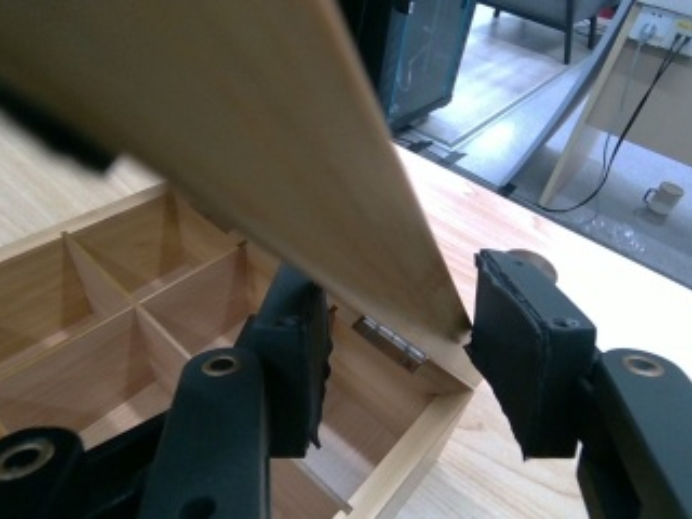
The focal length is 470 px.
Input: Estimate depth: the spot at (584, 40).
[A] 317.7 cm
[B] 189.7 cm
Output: [A]
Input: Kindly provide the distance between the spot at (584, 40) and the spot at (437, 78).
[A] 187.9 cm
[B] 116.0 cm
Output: [A]
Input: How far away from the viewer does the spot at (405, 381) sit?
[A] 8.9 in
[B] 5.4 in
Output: [A]
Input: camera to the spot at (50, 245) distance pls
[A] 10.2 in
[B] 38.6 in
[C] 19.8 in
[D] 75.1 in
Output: [A]
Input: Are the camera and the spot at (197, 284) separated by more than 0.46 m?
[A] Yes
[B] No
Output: [B]
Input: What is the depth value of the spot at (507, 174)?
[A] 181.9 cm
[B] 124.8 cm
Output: [A]
